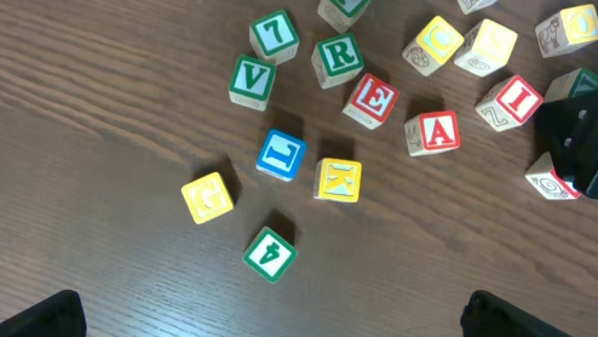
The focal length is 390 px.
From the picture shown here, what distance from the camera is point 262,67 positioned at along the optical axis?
0.299 meters

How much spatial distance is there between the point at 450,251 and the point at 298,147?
156 millimetres

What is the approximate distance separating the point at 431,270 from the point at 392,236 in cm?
4.2

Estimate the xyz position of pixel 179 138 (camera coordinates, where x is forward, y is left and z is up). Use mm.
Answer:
(316, 98, 24)

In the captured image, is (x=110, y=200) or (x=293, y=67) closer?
(x=110, y=200)

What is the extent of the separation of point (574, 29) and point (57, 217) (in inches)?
17.37

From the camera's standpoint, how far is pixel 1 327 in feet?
0.224

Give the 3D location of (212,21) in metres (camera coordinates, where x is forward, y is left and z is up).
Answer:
(0.329, 0.073, 0.124)

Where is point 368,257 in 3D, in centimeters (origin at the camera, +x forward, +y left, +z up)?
(32.4, -5.6, -7.3)

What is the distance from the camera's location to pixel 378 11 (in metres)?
0.347

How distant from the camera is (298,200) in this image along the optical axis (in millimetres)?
322

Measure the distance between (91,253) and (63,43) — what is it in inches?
6.89

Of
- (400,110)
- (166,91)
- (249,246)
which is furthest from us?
(400,110)

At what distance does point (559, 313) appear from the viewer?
13.32 inches

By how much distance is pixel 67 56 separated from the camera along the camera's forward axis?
1.021 feet

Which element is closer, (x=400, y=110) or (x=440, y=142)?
(x=440, y=142)

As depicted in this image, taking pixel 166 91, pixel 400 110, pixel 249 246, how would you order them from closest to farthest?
1. pixel 249 246
2. pixel 166 91
3. pixel 400 110

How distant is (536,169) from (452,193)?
2.82 inches

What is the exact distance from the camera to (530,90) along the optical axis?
0.322 meters

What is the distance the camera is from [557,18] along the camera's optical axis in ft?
1.106

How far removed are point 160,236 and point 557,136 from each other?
1.046ft

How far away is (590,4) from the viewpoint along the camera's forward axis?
336 millimetres

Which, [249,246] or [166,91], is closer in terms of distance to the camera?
[249,246]
